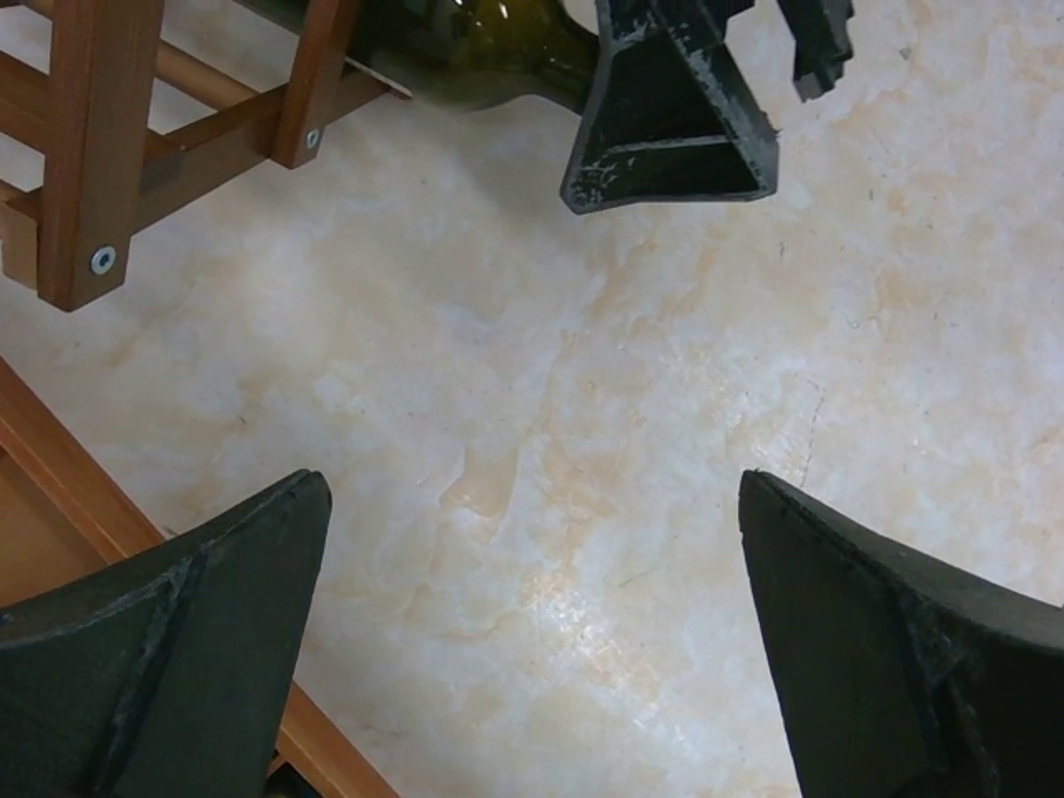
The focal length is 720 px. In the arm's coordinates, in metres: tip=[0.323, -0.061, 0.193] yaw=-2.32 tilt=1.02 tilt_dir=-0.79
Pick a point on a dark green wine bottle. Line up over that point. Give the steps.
Dark green wine bottle: pixel (472, 54)
Going straight down, the gripper lands at: (502, 502)
Error right in the picture: about -0.016 m
Error up in the picture: about 0.155 m
Picture right, in the arm's axes = (cos(yaw), sin(yaw)) = (cos(-2.32), sin(-2.32)) = (-0.681, -0.732)
Picture up, in the arm's axes = (-sin(yaw), cos(yaw)) = (0.732, -0.681)
Move = error right * picture right + error up * picture up = -0.016 * (-0.681, -0.732) + 0.155 * (0.732, -0.681) = (0.124, -0.094) m
Goal = tip + move = (0.323, -0.061) + (0.124, -0.094) = (0.447, -0.155) m
Length of the move = sqrt(0.124^2 + (-0.094)^2) = 0.156 m
Lined up before the move (within 0.02 m)? 0.156 >= 0.02, so no
